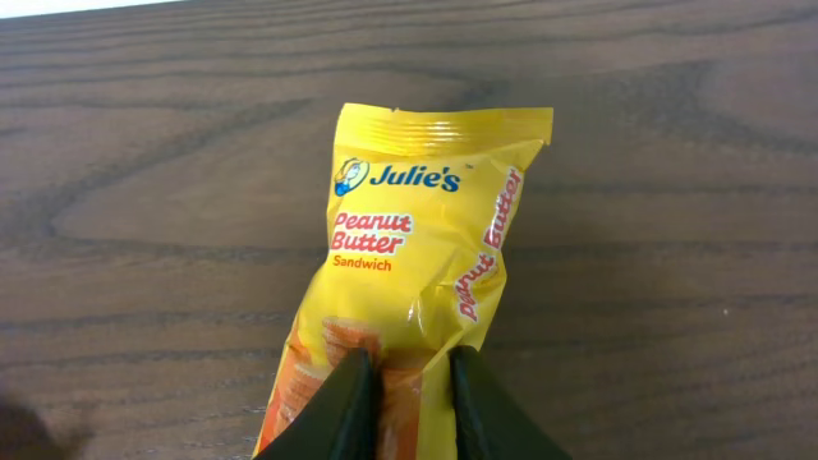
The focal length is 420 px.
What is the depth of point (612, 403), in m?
0.110
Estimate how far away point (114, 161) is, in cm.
15.0
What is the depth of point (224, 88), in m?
0.161
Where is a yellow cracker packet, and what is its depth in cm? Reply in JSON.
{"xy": [404, 291], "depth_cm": 8.6}
